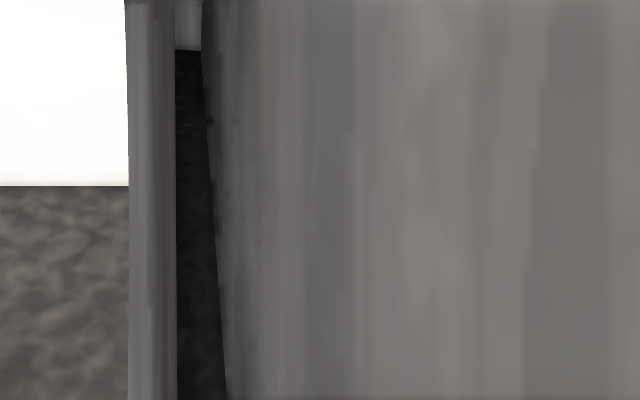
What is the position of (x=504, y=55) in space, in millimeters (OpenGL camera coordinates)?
(45, 36, -133)

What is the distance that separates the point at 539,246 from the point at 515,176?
1.8 centimetres

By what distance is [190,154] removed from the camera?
1.344 metres

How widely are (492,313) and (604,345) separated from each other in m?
0.038

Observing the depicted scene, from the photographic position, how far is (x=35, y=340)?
91.6 centimetres

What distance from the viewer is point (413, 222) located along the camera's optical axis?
185 mm

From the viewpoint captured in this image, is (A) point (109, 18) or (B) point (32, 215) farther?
(B) point (32, 215)

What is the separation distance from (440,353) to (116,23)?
38.13 inches

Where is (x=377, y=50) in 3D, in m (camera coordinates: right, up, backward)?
(0.023, 0.060, -0.217)

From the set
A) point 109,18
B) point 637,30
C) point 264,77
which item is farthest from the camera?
point 109,18

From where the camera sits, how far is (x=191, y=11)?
5.375 feet

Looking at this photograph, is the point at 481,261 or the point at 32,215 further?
the point at 32,215

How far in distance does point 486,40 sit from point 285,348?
12.41 inches

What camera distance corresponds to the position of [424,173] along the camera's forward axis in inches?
6.96

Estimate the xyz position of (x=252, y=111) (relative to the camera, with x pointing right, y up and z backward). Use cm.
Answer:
(-7.1, 9.4, -57.2)

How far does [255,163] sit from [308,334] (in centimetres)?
25.6

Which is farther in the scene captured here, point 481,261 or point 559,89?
point 481,261

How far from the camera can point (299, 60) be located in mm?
353

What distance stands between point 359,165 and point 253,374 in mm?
407

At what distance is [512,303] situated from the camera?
0.429ft

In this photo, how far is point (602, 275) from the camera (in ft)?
0.338

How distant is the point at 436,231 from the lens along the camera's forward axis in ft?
0.554

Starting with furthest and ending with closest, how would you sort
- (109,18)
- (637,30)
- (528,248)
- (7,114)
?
(7,114), (109,18), (528,248), (637,30)
